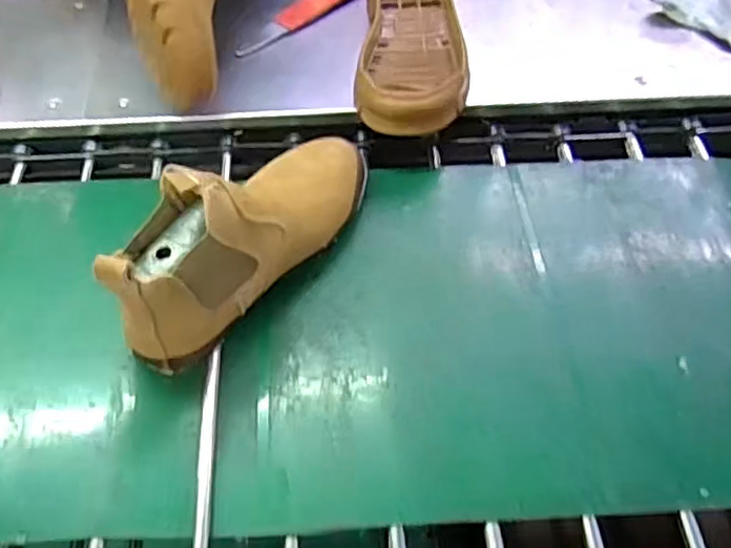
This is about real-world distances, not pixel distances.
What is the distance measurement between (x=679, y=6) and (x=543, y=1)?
14.9cm

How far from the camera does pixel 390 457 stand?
1.643 ft

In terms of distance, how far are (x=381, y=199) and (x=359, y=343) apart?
16.2 cm

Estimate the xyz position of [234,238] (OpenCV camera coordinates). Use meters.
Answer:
(-0.096, -0.026, 0.484)

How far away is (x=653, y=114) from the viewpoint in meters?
0.722

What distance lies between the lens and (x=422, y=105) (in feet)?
2.071

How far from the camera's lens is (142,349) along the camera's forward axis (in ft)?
1.637

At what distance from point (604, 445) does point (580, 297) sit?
0.437 ft

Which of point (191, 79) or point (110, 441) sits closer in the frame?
point (110, 441)

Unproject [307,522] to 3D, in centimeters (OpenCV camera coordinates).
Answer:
(-4.3, 18.0, 47.9)

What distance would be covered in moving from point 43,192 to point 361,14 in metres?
0.412

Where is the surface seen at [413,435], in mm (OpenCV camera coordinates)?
(36, 124, 511)

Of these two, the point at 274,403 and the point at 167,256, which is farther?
the point at 274,403

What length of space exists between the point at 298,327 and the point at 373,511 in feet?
0.549

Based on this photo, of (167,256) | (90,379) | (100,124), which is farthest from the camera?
(100,124)

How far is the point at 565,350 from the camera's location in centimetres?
56.3

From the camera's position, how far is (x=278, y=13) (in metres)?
0.765

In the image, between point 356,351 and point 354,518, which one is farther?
point 356,351

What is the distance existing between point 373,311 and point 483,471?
163 mm

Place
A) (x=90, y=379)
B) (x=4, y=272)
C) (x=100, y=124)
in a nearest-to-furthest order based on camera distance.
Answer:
(x=90, y=379)
(x=4, y=272)
(x=100, y=124)

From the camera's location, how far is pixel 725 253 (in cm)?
62.1

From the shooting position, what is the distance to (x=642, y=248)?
24.57 inches

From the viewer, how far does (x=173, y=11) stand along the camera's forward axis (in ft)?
1.843
